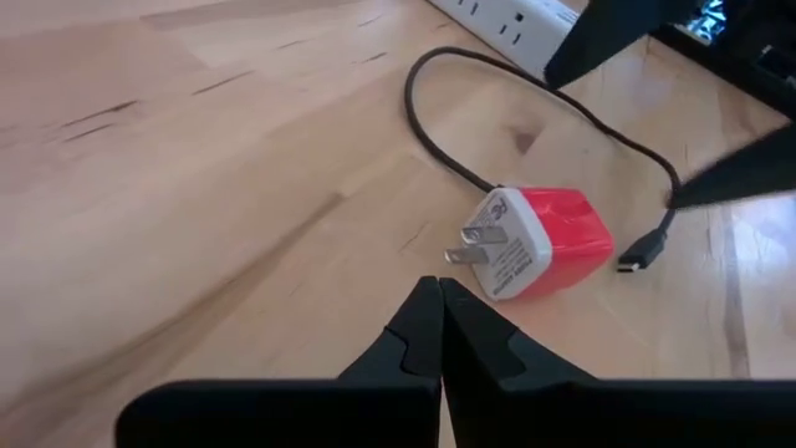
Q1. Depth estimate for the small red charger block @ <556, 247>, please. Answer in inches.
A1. 5.0 inches.

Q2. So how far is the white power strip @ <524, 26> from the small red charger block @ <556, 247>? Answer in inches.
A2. 8.7 inches.

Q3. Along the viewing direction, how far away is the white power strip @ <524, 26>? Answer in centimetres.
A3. 28.6 centimetres.

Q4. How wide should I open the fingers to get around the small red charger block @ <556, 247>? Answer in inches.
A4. 1.9 inches.

